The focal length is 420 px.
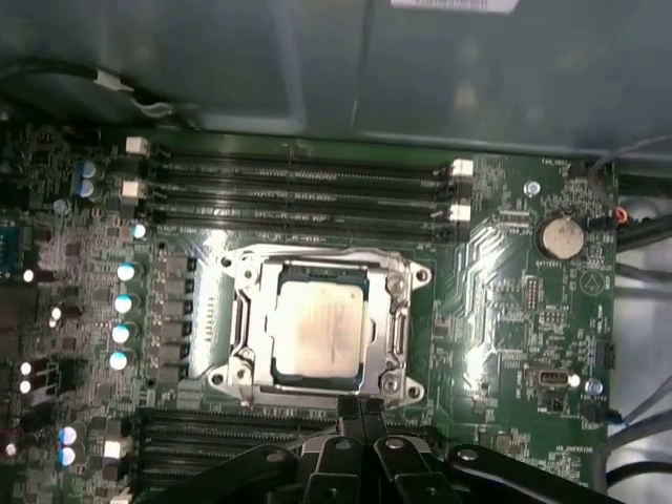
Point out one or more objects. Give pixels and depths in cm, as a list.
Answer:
- cpu cover (253,316): 19.4 cm

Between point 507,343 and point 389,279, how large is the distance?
66mm

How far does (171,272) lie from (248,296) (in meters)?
0.037

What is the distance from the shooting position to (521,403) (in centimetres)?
20.0

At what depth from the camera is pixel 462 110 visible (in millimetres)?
163

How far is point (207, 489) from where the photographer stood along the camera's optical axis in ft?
0.293

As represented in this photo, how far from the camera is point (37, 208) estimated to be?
0.655ft

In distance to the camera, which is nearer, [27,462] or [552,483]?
[552,483]

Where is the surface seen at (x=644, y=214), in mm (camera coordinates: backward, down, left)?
(-218, -22, -164)

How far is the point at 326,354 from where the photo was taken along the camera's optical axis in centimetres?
19.1

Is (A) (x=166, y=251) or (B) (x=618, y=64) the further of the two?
(A) (x=166, y=251)

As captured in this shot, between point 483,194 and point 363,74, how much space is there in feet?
0.311

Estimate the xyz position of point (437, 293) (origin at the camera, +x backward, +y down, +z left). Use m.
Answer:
(-0.201, 0.018, -0.050)

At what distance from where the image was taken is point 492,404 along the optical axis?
199 millimetres

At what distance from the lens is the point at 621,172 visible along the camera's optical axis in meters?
0.217

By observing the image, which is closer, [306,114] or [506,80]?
[506,80]

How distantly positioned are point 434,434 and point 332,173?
133 millimetres

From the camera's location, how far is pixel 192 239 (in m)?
0.200
